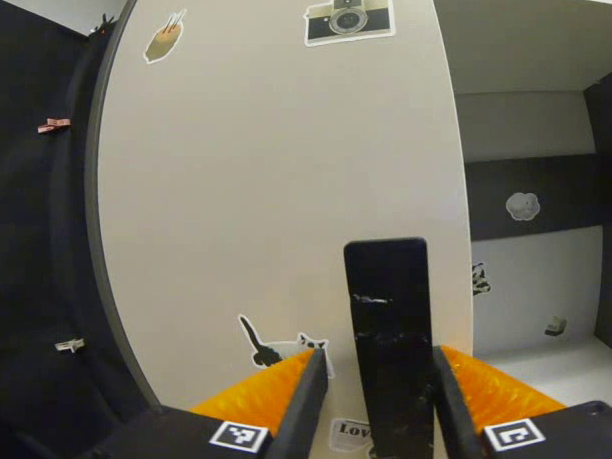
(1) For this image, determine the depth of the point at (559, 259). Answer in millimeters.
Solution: 358
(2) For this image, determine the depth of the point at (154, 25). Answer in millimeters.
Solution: 193
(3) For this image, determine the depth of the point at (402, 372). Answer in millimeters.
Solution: 117
